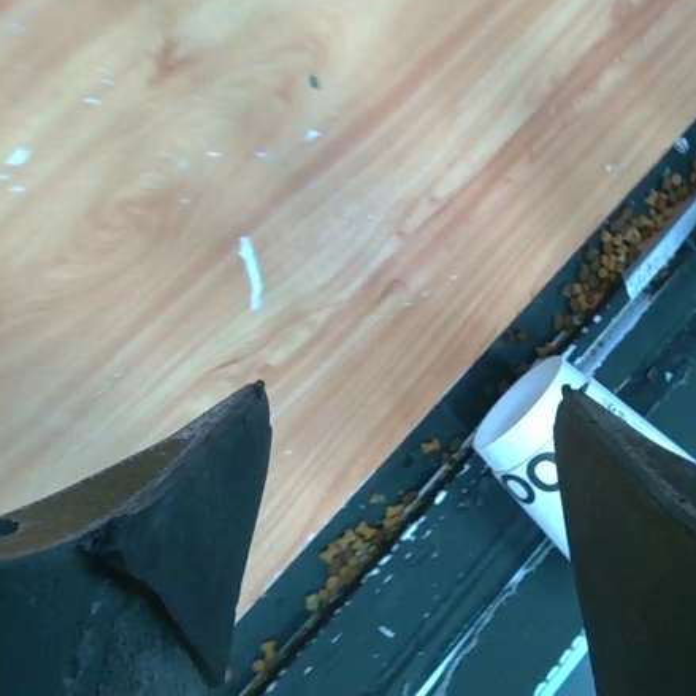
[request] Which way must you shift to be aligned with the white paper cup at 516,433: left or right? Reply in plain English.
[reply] right
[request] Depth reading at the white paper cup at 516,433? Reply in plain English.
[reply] The depth is 30.7 cm.
